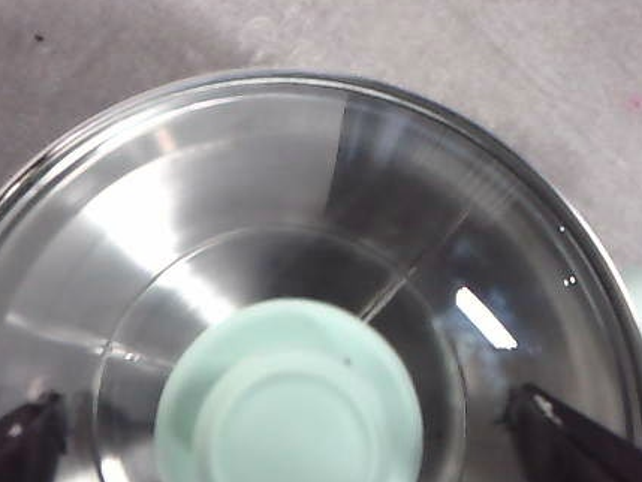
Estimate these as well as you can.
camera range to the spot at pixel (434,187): 6.4 inches.
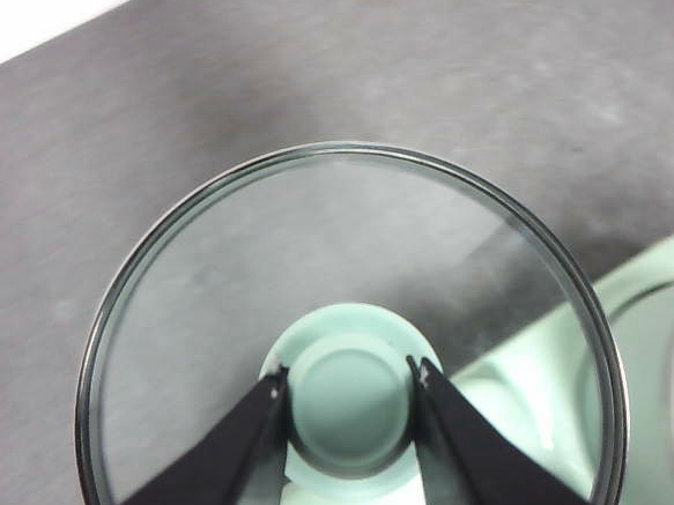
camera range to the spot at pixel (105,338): 6.0 inches.
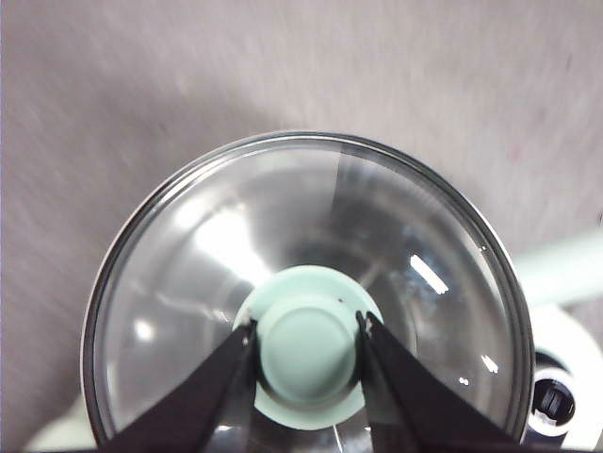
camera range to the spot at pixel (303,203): 6.6 inches.
